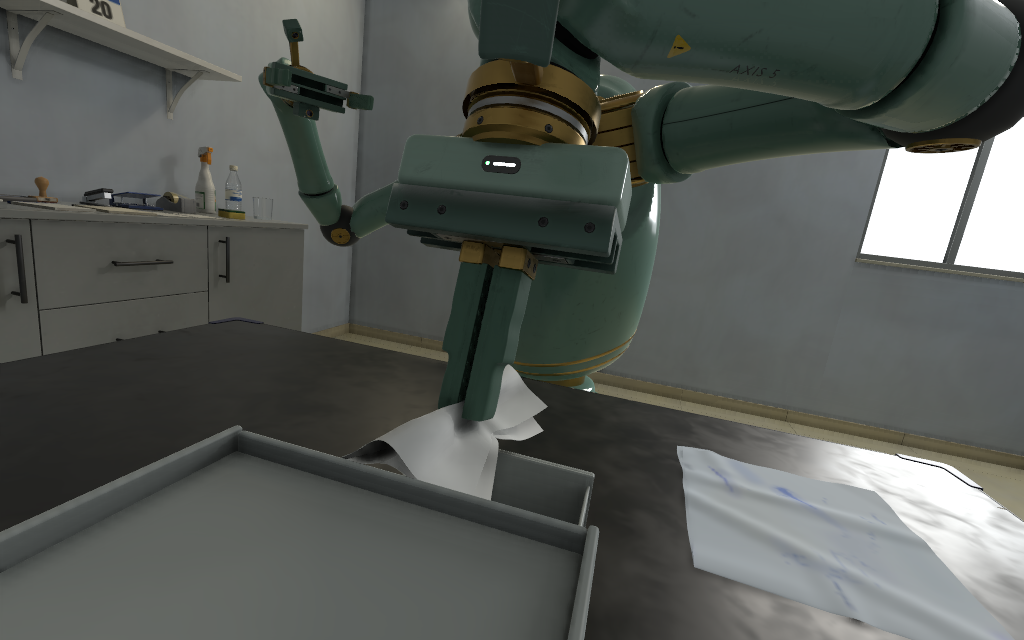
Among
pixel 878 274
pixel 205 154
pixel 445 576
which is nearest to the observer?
pixel 445 576

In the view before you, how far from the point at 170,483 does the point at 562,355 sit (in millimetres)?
650

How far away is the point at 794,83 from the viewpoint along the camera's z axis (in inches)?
9.98

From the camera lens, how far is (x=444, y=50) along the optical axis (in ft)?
9.189

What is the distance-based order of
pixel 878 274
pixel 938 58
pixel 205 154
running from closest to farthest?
pixel 938 58 → pixel 205 154 → pixel 878 274

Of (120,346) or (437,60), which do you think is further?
(437,60)

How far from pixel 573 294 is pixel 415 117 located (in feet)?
8.790

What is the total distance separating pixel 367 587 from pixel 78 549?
0.057m

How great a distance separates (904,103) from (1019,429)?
326.5cm

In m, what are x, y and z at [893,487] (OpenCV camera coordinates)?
(0.328, 0.144, 0.389)

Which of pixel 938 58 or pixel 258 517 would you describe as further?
pixel 938 58

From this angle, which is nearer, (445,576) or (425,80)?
(445,576)

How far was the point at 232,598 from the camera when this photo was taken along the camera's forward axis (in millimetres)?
82

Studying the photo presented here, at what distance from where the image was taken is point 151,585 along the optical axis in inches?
3.24

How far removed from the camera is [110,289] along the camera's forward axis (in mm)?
1336

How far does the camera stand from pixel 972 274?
2281mm

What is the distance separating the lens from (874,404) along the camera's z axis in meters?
2.504

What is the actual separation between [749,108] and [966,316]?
288.0cm

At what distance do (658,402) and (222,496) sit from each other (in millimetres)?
2772

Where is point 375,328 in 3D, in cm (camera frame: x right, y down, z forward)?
(-97.9, 6.1, 324.5)

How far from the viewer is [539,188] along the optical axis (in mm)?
201

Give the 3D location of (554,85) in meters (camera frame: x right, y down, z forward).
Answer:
(0.019, -0.103, 0.199)

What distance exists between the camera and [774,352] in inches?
102.11
